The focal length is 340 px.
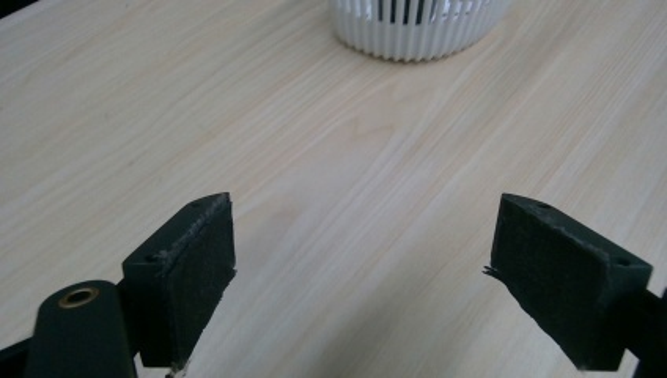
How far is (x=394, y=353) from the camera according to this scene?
148mm

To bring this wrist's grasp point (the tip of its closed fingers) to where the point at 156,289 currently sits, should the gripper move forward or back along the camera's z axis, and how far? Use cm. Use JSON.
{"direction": "back", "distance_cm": 4.9}

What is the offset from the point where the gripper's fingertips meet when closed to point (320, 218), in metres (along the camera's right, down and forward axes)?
(-0.017, 0.008, 0.070)

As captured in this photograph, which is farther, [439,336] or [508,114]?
[508,114]

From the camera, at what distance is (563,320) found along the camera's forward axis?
75mm

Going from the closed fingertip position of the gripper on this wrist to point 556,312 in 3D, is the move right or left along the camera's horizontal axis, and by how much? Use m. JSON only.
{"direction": "right", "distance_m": 0.041}

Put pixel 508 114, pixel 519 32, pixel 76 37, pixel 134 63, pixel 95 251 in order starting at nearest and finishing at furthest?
pixel 95 251
pixel 508 114
pixel 519 32
pixel 134 63
pixel 76 37

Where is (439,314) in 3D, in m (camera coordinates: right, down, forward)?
(0.048, 0.057, 0.154)

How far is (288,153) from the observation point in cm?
20.8

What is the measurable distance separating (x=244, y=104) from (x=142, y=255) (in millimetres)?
182

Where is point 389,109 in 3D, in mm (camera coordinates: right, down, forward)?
(36, -51, 219)

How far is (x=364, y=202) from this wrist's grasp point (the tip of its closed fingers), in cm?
7.3

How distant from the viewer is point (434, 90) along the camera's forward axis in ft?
0.734

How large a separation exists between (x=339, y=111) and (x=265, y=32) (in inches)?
4.23

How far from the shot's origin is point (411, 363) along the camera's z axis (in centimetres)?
14.5

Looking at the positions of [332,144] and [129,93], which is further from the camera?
[129,93]

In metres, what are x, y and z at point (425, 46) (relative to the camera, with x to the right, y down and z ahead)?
(0.060, -0.094, 0.223)

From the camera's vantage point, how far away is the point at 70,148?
8.92 inches

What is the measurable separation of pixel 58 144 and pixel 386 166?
0.721 ft

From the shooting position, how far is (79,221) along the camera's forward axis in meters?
0.196

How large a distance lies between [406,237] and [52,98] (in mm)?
277

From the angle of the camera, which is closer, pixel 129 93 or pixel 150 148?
pixel 150 148

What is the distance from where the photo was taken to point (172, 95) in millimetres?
244

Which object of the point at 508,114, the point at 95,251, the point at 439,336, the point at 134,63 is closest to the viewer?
the point at 439,336

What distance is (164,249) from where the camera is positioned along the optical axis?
6.8 cm

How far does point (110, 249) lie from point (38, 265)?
0.040 meters

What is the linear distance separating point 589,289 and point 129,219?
210mm
